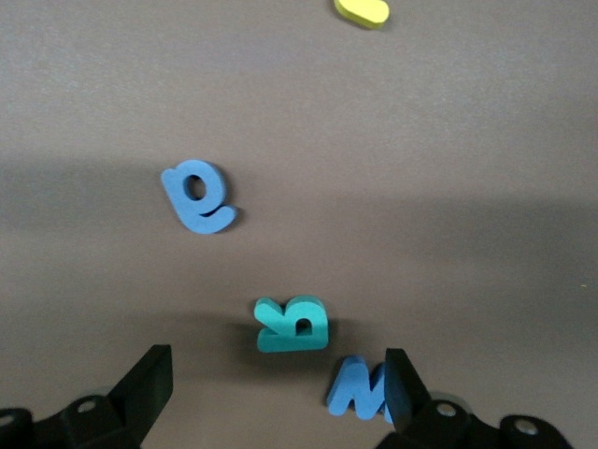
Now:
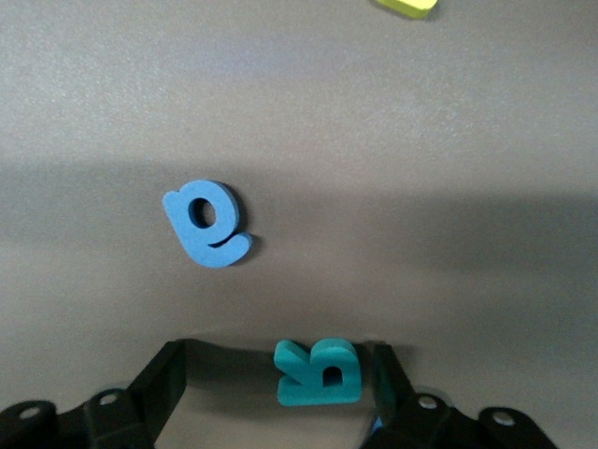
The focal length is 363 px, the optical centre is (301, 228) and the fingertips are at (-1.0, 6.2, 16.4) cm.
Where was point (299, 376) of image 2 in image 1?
[276, 327]
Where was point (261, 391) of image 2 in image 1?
[241, 342]
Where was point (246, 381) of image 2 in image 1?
[230, 333]
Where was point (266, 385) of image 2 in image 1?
[247, 337]
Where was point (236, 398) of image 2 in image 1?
[221, 348]
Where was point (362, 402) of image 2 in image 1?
[329, 350]
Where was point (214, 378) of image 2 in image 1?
[200, 332]
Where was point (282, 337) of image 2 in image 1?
[261, 294]
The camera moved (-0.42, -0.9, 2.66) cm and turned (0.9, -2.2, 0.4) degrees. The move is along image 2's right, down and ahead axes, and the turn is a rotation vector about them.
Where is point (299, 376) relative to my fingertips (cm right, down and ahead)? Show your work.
Same point in image 1: (276, 327)
Lens distortion: small
With the camera's turn undone = (276, 327) rotated by (-0.9, 2.2, -0.4) degrees = (291, 333)
Parallax in y = 333 - 376 = -43 px
Pixels from centre = 333 - 228 = 105 px
Depth = (focal length · move down - pixels from centre · move ahead) / parallax = (363 · (-0.9) - 105 · 2.66) / (-43) = (-326.7 - 279.3) / (-43) = -606 / (-43) = 14.1 cm
Right of the camera = (x - centre x) · depth / focal length = (299 - 301) · 14.1 / 363 = -0.1 cm
Down from the camera = (y - centre y) · depth / focal length = (376 - 228) · 14.1 / 363 = 5.7 cm
From the fingertips = (right, down, depth) - fingertips = (-0.1, 5.7, 14.1) - (-1.0, 6.2, 16.4) = (0.9, -0.5, -2.3) cm
Is that point where the fingertips would close? yes
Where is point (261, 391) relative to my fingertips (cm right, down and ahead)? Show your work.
Same point in image 1: (241, 342)
Lens distortion: small
With the camera's turn undone = (241, 342) rotated by (-0.9, 2.2, -0.4) degrees = (256, 348)
Parallax in y = 348 - 391 = -43 px
Pixels from centre = 348 - 228 = 120 px
Depth = (focal length · move down - pixels from centre · move ahead) / parallax = (363 · (-0.9) - 120 · 2.66) / (-43) = (-326.7 - 319.2) / (-43) = -645.9 / (-43) = 15.0 cm
Right of the camera = (x - centre x) · depth / focal length = (261 - 301) · 15.0 / 363 = -1.7 cm
Down from the camera = (y - centre y) · depth / focal length = (391 - 228) · 15.0 / 363 = 6.7 cm
From the fingertips = (right, down, depth) - fingertips = (-1.7, 6.7, 15.0) - (-1.0, 6.2, 16.4) = (-0.7, 0.5, -1.4) cm
Is that point where the fingertips would close? yes
